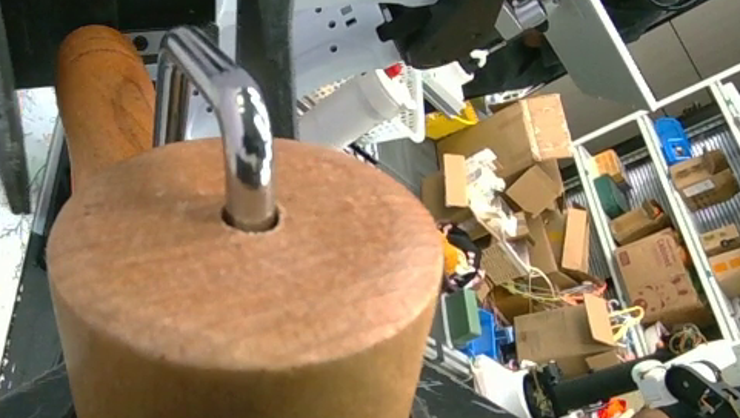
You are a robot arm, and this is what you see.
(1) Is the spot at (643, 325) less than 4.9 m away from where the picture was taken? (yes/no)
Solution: yes
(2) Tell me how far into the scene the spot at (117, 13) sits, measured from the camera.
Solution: approximately 0.230 m
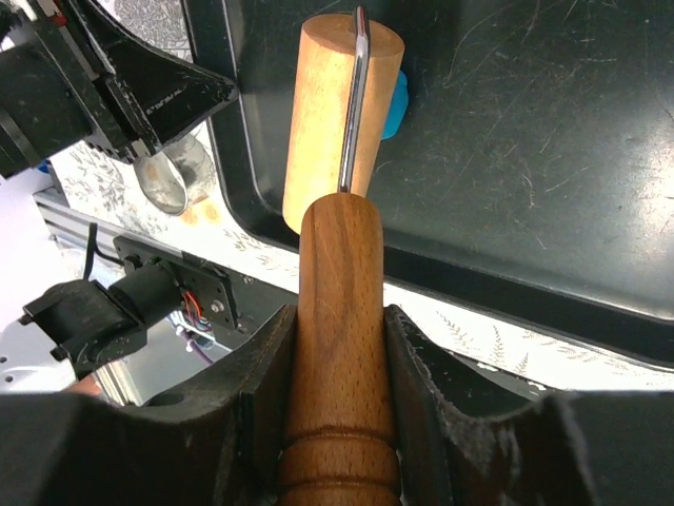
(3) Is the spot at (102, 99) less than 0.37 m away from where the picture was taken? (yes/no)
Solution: yes
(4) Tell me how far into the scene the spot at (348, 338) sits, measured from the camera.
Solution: approximately 0.117 m
